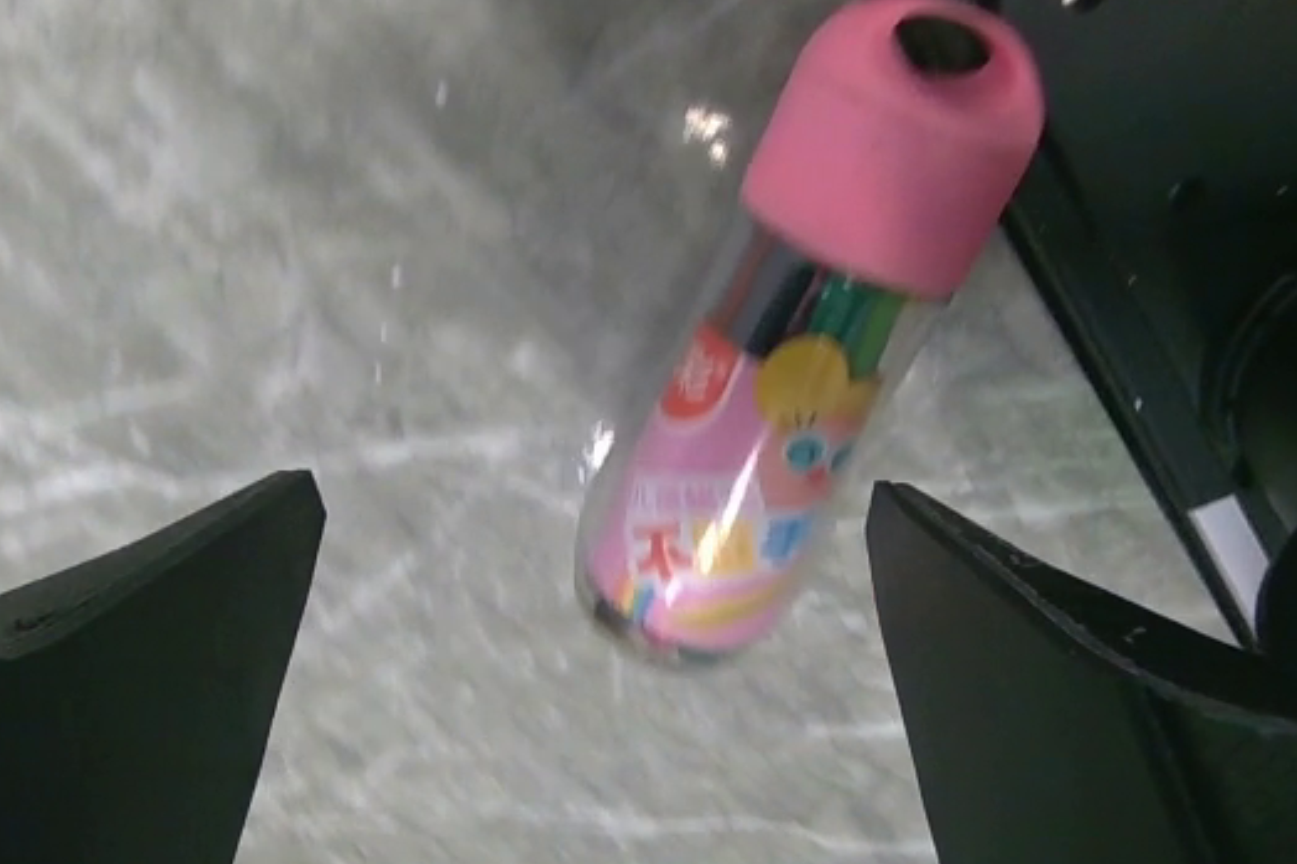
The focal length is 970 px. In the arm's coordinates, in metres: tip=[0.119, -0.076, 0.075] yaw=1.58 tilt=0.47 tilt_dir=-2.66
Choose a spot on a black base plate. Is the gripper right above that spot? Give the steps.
Black base plate: at (1228, 159)
Going straight down, the gripper lands at: (656, 374)
Offset right in the picture: about 0.096 m
Offset up in the picture: about 0.044 m
Picture right, in the arm's axes = (cos(yaw), sin(yaw)) = (cos(1.58), sin(1.58)) = (-0.009, 1.000)
Picture up, in the arm's axes = (-sin(yaw), cos(yaw)) = (-1.000, -0.009)
Move = offset right * picture right + offset up * picture up = 0.096 * (-0.009, 1.000) + 0.044 * (-1.000, -0.009) = (-0.045, 0.096) m
Target = tip + move = (0.119, -0.076) + (-0.045, 0.096) = (0.074, 0.020) m
Distance to move = sqrt((-0.045)^2 + 0.096^2) = 0.106 m
Lined up (within 0.02 m)? 0.106 >= 0.02, so no
